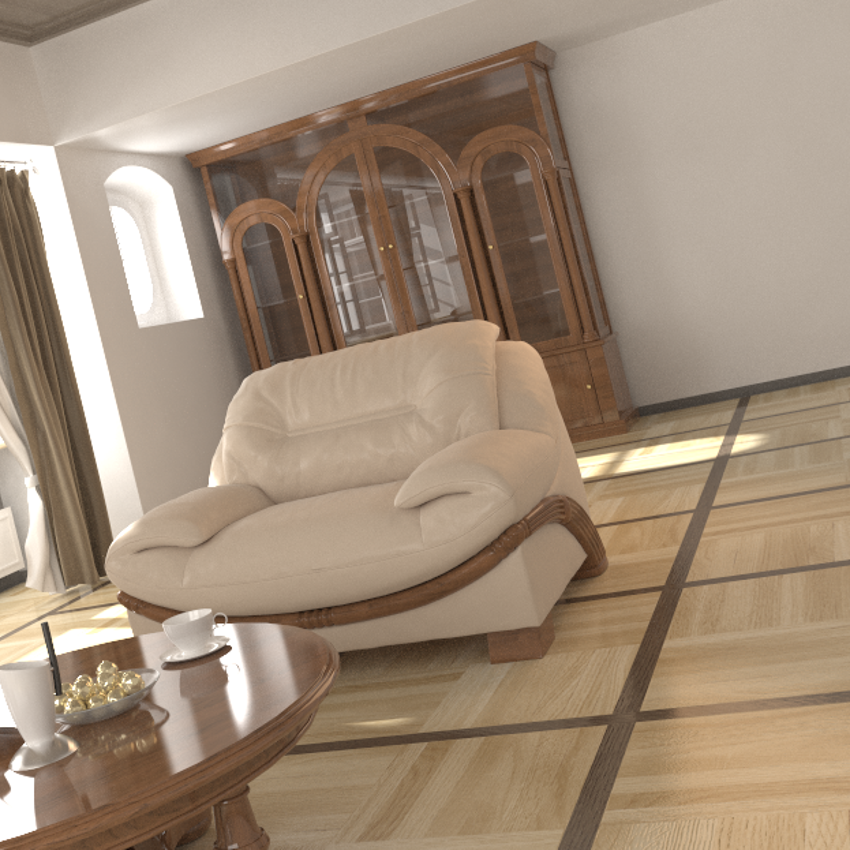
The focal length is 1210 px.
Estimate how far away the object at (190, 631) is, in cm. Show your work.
Endpoints: (161, 622), (226, 622)
Real size ≈ 13.2 cm
Size in the image = 226 - 161 = 65 px
Distance = focal length * real size / size in the image = 1210 * 13.2 / 65 = 245.7 cm
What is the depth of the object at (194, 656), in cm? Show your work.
Endpoints: (160, 663), (230, 640)
Real size ≈ 15.1 cm
Size in the image = sqrt((230 - 160)^2 + (663 - 640)^2) = 74 px
Distance = focal length * real size / size in the image = 1210 * 15.1 / 74 = 246.9 cm
